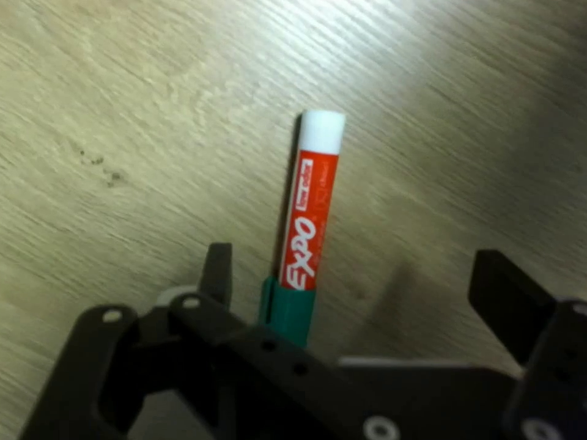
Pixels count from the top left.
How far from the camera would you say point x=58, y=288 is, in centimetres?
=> 21.1
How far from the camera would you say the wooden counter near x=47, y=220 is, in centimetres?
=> 20.5
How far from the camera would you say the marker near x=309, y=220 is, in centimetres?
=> 19.8
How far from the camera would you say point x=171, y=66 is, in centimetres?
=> 19.5
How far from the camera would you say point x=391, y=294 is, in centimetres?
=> 22.5
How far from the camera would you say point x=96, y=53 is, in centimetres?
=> 19.2
